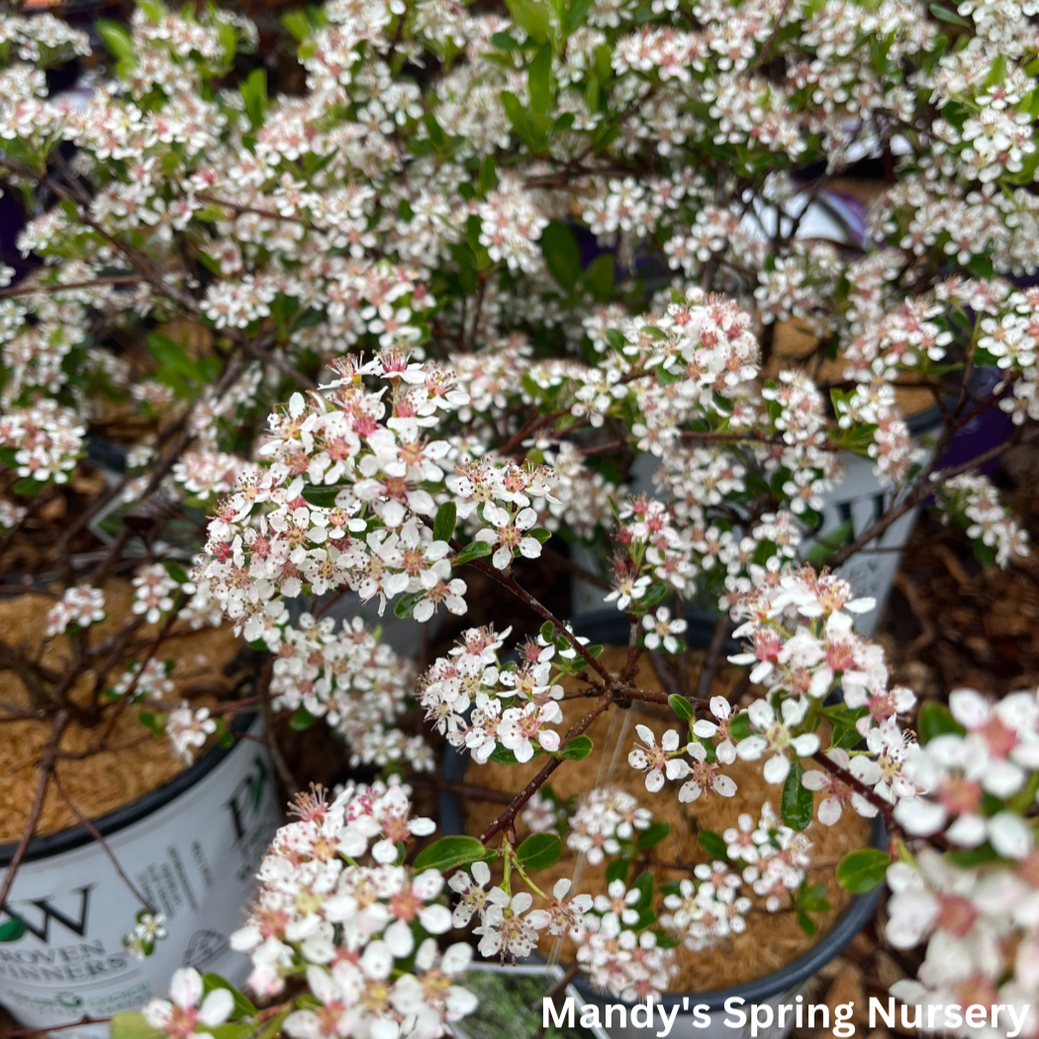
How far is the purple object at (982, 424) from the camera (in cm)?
50.2
